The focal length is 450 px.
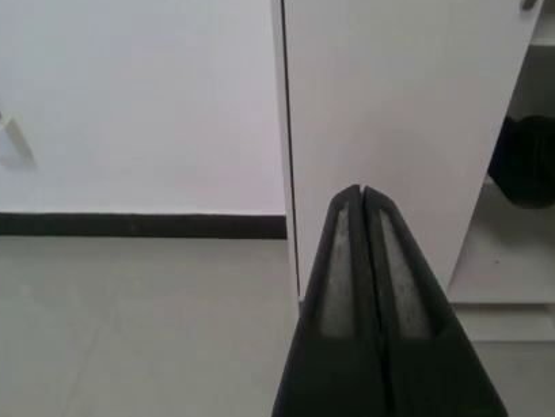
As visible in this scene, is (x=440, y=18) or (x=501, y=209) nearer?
(x=440, y=18)

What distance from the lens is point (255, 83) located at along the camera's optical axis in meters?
0.787

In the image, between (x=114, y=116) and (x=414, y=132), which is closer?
(x=414, y=132)

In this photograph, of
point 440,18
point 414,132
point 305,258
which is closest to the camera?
point 440,18

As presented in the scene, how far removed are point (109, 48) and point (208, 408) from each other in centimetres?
62.5

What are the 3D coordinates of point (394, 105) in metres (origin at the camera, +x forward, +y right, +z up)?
(0.483, 0.129, 0.113)

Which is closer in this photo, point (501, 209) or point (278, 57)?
point (278, 57)

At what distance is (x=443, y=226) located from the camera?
60.7cm

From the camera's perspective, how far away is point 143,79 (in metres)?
0.805

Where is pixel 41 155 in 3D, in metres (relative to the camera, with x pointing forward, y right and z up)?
(0.936, -0.459, 0.103)

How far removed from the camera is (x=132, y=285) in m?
0.967

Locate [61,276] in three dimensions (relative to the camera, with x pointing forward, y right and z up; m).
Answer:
(1.000, -0.453, -0.144)

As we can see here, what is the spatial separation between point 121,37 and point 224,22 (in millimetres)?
173

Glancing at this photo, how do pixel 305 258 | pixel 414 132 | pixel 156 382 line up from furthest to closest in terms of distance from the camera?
pixel 156 382, pixel 305 258, pixel 414 132

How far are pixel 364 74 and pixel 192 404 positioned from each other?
0.621 metres

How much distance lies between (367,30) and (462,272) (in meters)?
0.505

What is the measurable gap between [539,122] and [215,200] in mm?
635

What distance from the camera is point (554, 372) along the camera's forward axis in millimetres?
768

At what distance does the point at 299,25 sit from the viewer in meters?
0.430

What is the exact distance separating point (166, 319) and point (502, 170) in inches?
26.42

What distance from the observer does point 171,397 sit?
0.796 metres

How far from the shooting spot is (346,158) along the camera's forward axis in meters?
0.534

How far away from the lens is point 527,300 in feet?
2.364
